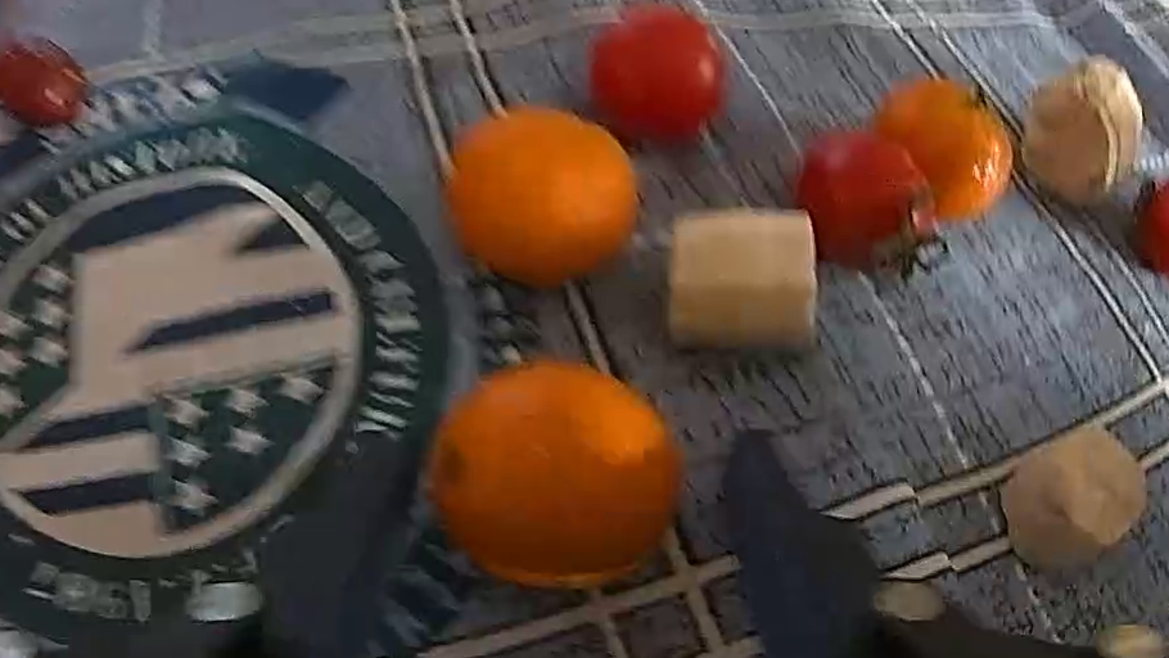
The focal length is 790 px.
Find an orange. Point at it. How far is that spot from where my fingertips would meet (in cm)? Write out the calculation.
Where the fingertips would meet: pixel (561, 450), depth ≈ 13.1 cm
Orange: pixel (555, 471), depth ≈ 10.2 cm
Ahead = object depth − fingertip depth = 10.2 − 13.1 = -2.9 cm
Right of the fingertips ≈ -0.1 cm
Down from the fingertips ≈ -0.5 cm
Distance = √(ahead² + right² + down²) = √((-2.9)² + (-0.1)² + (-0.5)²) = 2.9 cm
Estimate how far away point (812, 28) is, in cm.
22.3
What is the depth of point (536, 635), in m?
0.115
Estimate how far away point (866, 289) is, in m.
0.165
